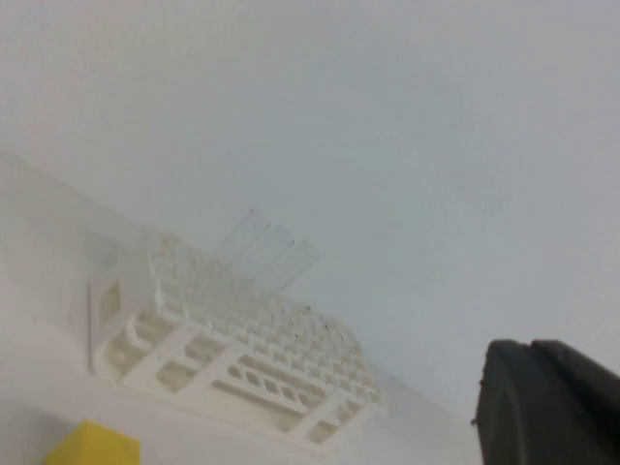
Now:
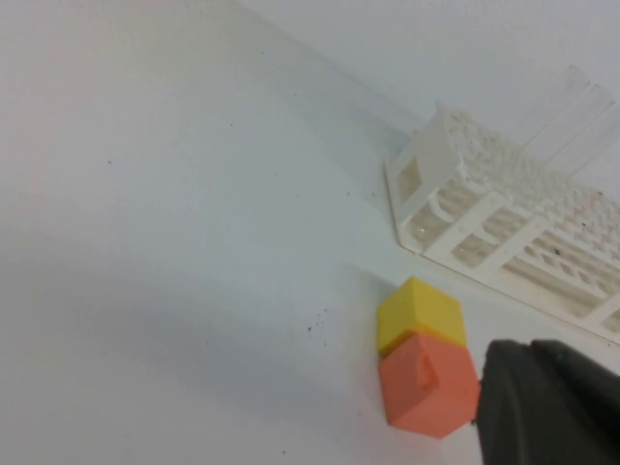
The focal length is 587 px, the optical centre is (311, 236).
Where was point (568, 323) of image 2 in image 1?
[273, 438]
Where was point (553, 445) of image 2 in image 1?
on the gripper
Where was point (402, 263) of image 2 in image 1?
[92, 396]
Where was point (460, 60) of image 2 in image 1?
[183, 172]
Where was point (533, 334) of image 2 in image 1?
[234, 459]
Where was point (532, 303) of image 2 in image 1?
[238, 423]
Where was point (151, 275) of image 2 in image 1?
out of view
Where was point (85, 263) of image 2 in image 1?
out of view
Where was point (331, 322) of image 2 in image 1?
out of view
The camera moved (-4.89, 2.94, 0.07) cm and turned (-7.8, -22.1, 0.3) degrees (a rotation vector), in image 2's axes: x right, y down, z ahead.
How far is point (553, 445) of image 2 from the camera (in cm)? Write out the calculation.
Same point in image 1: it moves with the camera, so can't triangulate
Depth ≈ 7.6 cm
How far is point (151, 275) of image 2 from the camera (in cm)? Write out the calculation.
Same point in image 1: out of view, so can't triangulate
Depth ≈ 29.1 cm
